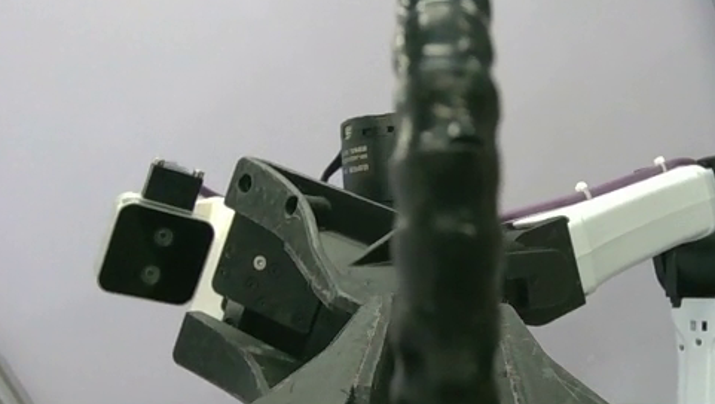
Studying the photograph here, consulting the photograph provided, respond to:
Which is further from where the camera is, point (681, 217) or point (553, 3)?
point (553, 3)

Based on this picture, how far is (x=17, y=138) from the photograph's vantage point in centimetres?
83.9

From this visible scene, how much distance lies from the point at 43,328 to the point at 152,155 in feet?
0.929

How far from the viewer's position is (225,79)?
783mm

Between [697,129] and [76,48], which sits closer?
[697,129]

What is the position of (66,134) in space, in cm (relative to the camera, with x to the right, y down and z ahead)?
(-34.4, -7.9, 82.8)

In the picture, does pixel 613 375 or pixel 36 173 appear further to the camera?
pixel 36 173

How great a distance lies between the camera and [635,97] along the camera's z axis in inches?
27.72

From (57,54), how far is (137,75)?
96 mm

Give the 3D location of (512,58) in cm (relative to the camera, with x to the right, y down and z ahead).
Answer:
(17.7, -16.3, 72.1)

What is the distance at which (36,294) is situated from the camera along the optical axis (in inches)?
34.60

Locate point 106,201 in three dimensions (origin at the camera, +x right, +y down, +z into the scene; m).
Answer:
(-0.303, 0.001, 0.837)

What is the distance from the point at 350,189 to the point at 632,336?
0.560 meters

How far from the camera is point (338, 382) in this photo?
9.4cm

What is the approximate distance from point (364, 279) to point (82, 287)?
2.459 ft

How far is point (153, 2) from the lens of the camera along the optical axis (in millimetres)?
780

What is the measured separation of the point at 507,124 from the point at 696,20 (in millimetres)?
238

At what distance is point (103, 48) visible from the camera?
2.627 feet

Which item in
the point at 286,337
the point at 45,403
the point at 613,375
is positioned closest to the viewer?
the point at 286,337

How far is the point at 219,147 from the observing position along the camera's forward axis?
0.800 m

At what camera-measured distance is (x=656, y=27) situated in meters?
0.687

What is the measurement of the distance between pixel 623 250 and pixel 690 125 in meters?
0.372

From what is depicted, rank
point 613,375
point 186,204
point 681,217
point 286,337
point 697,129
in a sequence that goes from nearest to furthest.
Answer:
point 286,337, point 186,204, point 681,217, point 697,129, point 613,375
